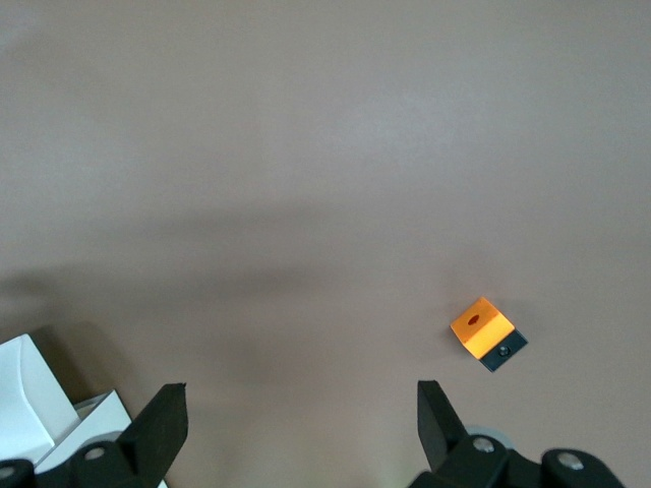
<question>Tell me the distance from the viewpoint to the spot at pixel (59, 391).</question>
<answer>~60.0 cm</answer>
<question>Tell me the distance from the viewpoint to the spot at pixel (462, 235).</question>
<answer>~61.5 cm</answer>
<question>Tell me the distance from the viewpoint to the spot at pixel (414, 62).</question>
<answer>~56.7 cm</answer>
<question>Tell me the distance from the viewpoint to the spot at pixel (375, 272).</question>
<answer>~63.1 cm</answer>
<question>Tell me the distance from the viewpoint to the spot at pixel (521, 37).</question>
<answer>~55.6 cm</answer>
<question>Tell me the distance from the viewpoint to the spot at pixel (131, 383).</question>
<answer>~68.3 cm</answer>
